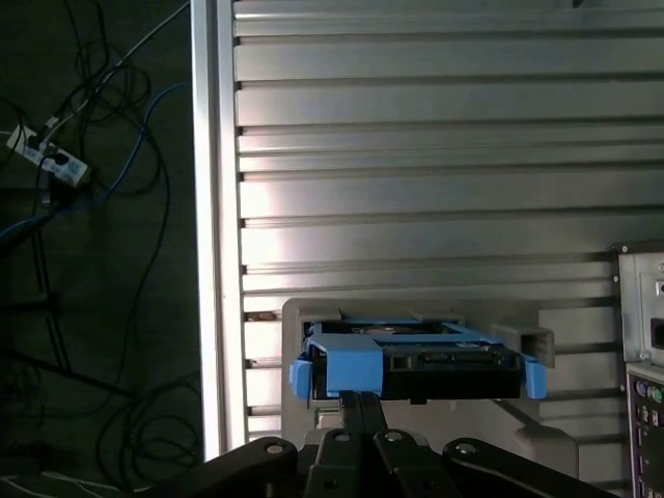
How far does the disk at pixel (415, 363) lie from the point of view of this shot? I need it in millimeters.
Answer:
195mm.
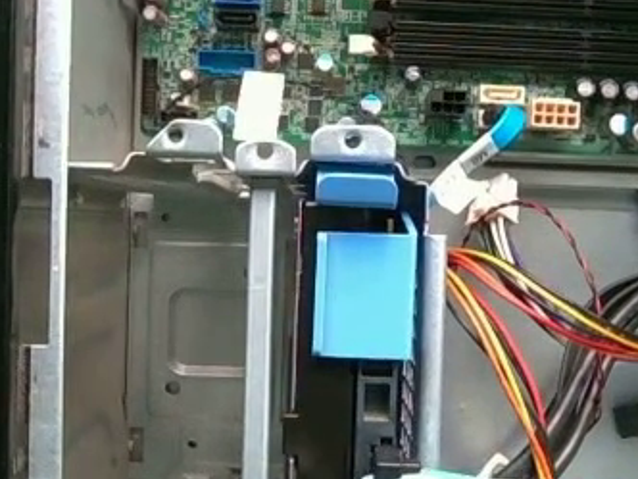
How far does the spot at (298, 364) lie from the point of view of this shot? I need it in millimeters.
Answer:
159mm.
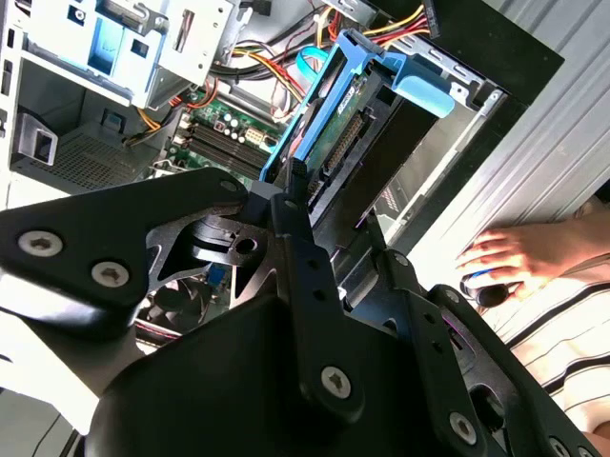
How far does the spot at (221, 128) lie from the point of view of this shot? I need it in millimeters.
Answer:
432mm.
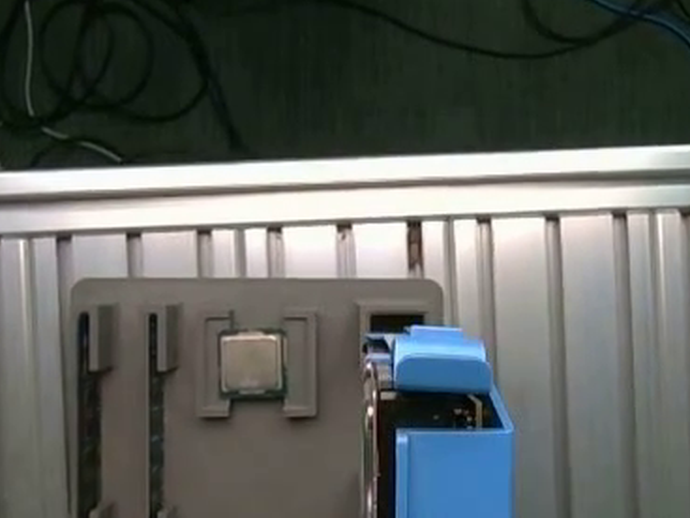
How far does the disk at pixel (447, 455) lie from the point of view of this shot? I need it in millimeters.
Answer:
116mm.
